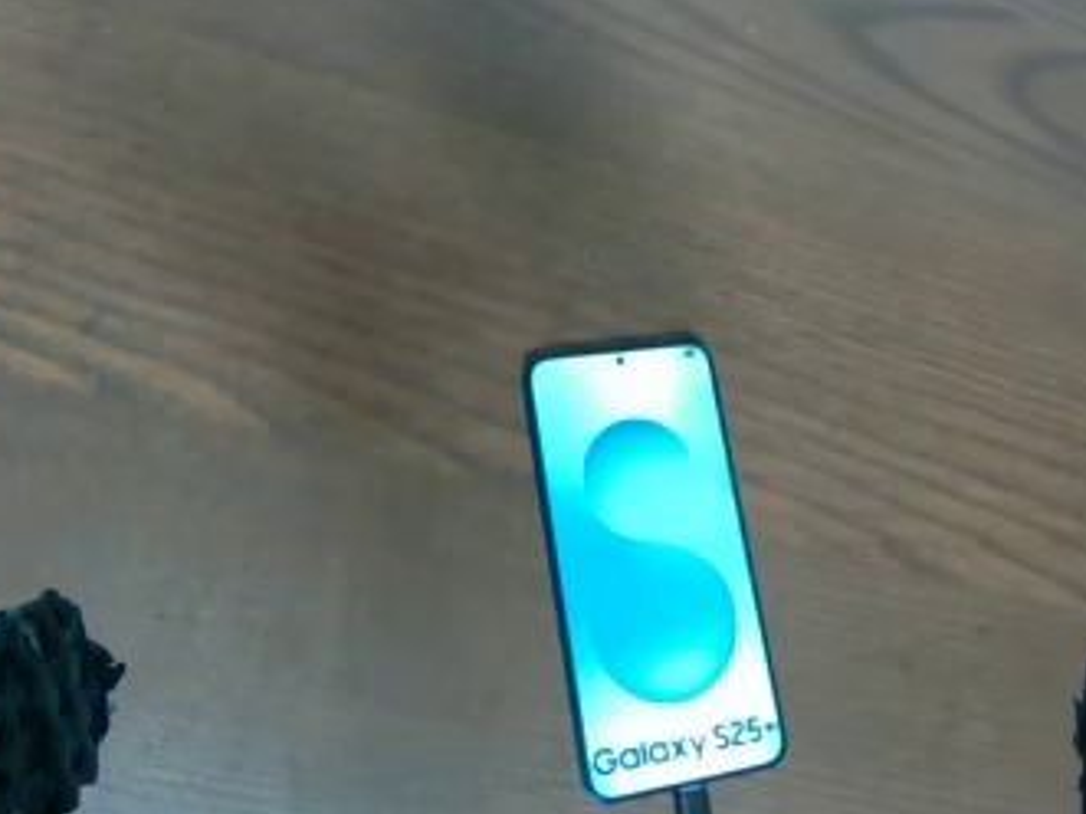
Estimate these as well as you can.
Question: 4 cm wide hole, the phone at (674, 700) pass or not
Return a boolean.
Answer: false

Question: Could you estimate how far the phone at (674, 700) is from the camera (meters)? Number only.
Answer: 0.376

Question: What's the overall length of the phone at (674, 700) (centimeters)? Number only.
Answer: 15.8

